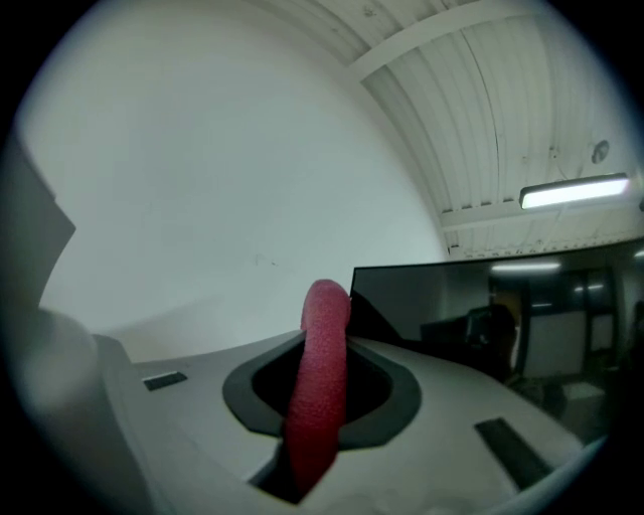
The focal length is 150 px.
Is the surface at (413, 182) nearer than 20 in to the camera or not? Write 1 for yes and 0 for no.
0
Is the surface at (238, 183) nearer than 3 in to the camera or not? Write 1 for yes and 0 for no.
0
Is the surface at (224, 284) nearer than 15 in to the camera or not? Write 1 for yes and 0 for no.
1
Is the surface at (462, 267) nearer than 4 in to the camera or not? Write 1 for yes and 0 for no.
1
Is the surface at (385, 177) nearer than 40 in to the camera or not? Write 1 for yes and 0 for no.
1
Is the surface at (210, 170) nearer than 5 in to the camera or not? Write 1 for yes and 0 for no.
0
